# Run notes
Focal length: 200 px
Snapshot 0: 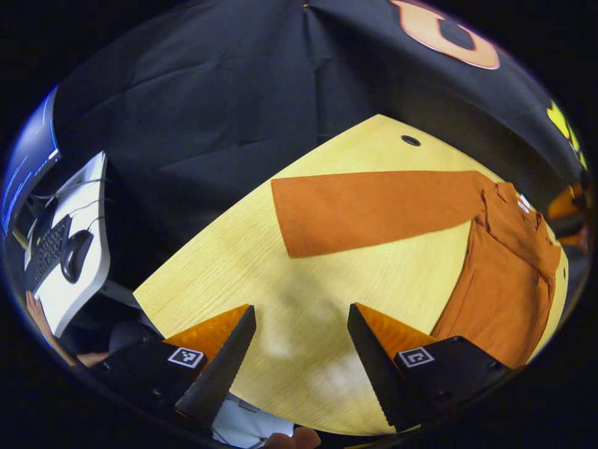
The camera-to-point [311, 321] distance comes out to 15.8 cm.
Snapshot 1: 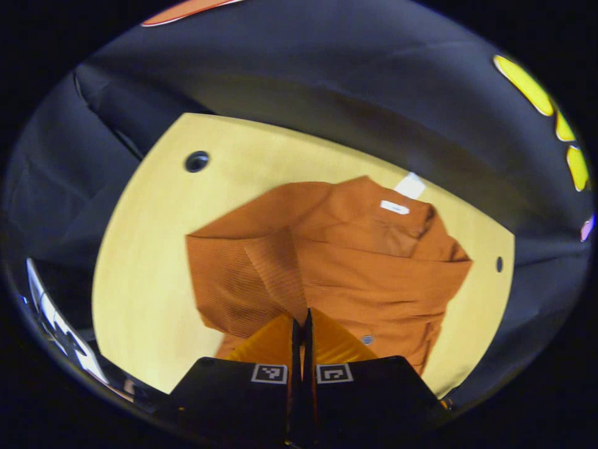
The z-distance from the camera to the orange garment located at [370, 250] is 30.6 cm.
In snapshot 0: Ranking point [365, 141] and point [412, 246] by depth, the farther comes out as point [365, 141].
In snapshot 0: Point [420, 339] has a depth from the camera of 7.7 cm.
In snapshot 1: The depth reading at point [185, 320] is 25.1 cm.
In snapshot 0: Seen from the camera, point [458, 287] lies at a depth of 17.3 cm.
